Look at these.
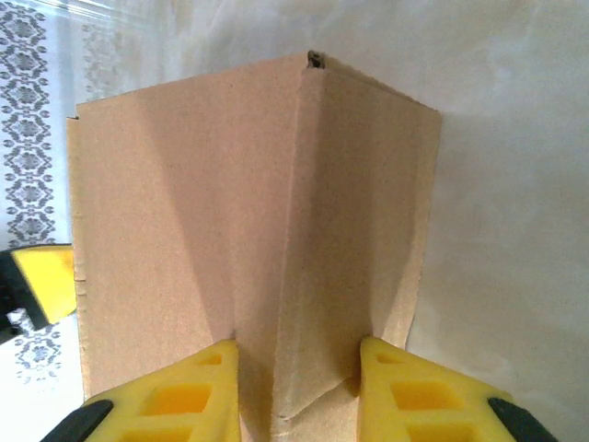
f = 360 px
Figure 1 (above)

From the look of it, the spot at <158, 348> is 12.3 cm from the camera.
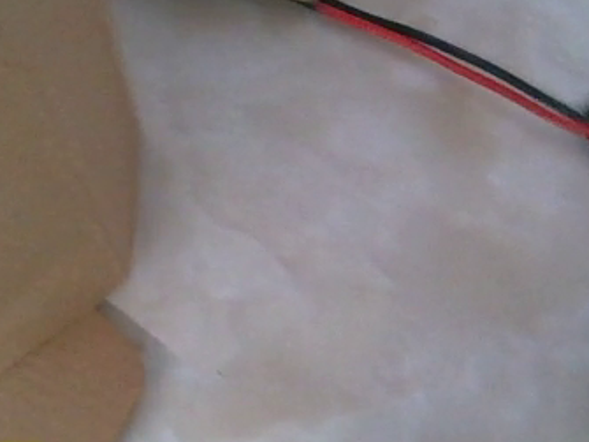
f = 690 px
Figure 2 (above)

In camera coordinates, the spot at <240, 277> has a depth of 21.3 cm.
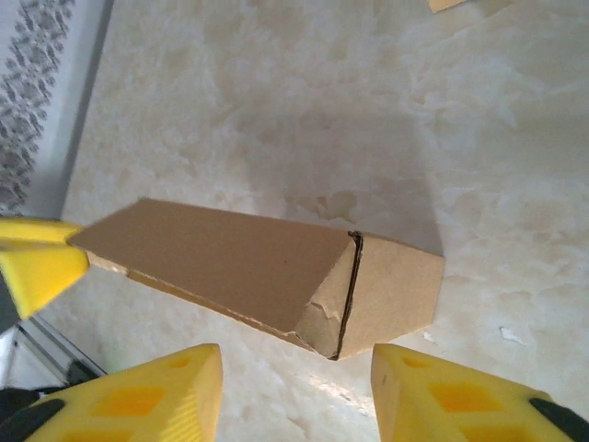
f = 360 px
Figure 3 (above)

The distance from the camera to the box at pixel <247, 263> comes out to 14.2 cm.
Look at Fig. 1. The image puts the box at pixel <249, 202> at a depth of 8.0 cm.
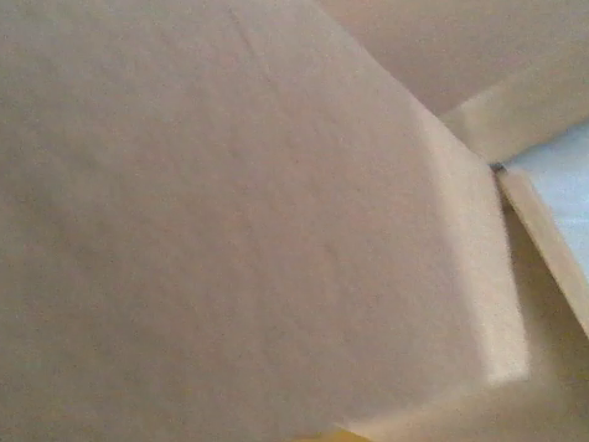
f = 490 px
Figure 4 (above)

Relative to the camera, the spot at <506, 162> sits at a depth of 25.9 cm.
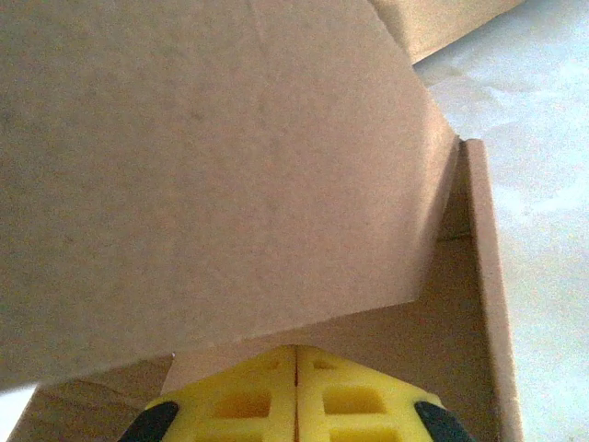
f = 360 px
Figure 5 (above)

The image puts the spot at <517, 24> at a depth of 15.9 cm.
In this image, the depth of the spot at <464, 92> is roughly 16.3 cm.
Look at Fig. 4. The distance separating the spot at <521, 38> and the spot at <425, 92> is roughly 4.4 cm.
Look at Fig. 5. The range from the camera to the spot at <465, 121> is 15.9 cm.
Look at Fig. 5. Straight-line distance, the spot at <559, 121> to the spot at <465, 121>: 3.5 cm.
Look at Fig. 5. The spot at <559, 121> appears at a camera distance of 14.0 cm.
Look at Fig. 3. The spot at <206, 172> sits 42.2 cm from the camera.
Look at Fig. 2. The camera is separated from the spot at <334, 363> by 20.6 cm.
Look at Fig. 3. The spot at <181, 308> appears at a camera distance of 41.4 cm.
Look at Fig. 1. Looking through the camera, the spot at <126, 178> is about 12.8 cm away.
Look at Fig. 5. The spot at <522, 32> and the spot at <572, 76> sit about 3.1 cm from each other.
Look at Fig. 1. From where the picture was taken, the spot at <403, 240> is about 9.4 cm away.
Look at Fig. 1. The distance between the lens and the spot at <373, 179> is 8.0 cm.
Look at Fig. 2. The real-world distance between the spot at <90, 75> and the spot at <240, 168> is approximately 7.9 cm.
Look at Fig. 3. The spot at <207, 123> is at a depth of 43.4 cm.
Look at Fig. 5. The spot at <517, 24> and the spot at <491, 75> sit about 2.6 cm from each other.
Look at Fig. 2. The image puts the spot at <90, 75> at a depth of 15.2 cm.
